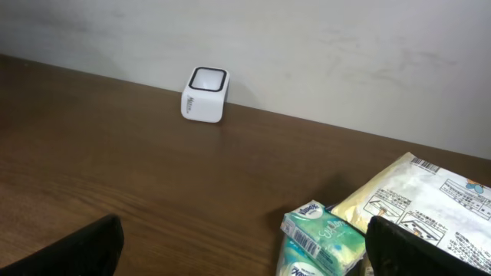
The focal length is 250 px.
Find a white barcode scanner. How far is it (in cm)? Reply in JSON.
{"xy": [205, 90], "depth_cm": 53.3}
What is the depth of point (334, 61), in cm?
55.1
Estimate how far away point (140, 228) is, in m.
0.291
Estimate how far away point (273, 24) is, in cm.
54.8
